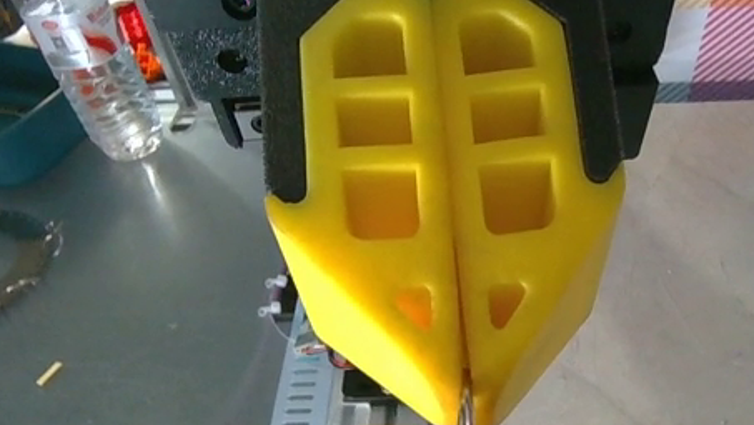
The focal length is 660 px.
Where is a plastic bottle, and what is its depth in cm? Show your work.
Pixel: (60, 2)
Endpoints: (41, 50), (111, 10)
Apparent size = √((111 − 41)² + (50 − 10)²) = 81 px
True size ≈ 6.9 cm
Depth = focal length × true size / apparent size = 660 × 6.9 / 81 = 56.2 cm
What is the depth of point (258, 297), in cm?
53.4
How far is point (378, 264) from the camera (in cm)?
8.7
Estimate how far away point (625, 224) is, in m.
0.572
